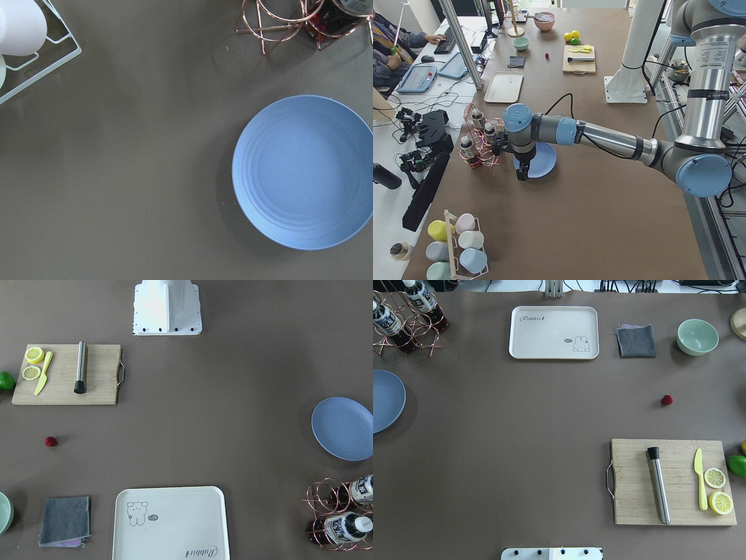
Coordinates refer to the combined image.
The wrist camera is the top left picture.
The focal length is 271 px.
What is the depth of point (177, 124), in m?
0.418
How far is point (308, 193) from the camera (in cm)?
42.0
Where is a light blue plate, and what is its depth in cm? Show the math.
Location: (306, 172)
Edges: (302, 95), (302, 249)
Size in the image = 249 - 95 = 154 px
Physical size ≈ 22.8 cm
Distance = focal length × physical size / size in the image = 271 × 22.8 / 154 = 40.1 cm
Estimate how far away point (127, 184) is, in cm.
41.1
